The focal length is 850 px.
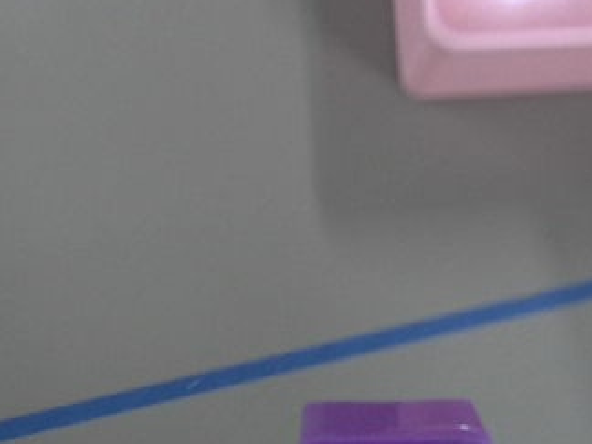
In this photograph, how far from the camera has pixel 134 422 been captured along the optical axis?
0.419 meters

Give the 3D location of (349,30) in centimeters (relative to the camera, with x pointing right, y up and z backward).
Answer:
(2.9, 10.1, -45.5)

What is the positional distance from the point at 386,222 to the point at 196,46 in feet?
0.441

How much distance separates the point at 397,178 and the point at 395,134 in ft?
0.077

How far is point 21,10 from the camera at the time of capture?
44.8 cm

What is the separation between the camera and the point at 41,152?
0.437 metres

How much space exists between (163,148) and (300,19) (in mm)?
100

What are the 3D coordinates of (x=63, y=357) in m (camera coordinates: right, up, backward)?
(-0.115, -0.067, -0.422)

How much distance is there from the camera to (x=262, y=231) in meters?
0.437

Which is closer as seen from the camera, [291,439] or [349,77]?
[291,439]

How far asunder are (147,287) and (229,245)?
4.6cm

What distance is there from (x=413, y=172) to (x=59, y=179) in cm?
18.1

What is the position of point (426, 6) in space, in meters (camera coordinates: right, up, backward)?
(0.054, 0.089, -0.354)

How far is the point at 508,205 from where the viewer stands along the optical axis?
446mm

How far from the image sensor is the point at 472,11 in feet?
1.503

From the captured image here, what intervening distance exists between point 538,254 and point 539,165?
48 mm

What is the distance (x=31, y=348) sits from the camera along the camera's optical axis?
0.422 meters

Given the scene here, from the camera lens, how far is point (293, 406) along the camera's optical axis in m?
0.424

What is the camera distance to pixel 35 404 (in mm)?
418
